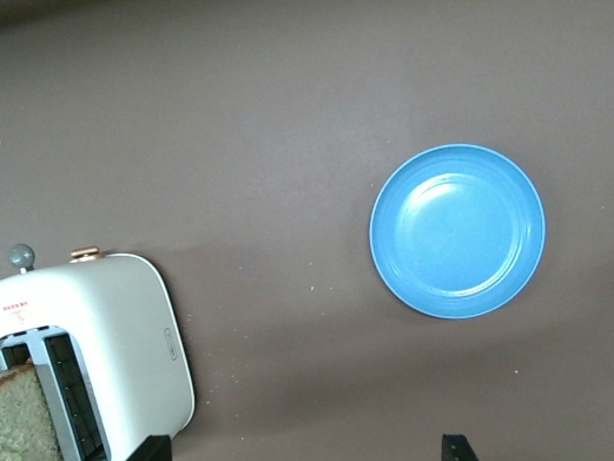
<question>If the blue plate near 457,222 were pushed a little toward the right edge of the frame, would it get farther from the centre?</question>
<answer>Yes.</answer>
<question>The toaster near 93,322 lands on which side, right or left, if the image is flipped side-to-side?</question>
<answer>Right.</answer>
